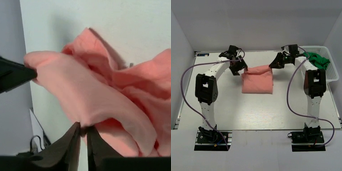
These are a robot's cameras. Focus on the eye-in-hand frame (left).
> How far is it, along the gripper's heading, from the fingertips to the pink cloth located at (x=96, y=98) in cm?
4.1 centimetres forward.
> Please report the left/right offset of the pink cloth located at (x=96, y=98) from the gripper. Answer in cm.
1.1 centimetres right, roughly.
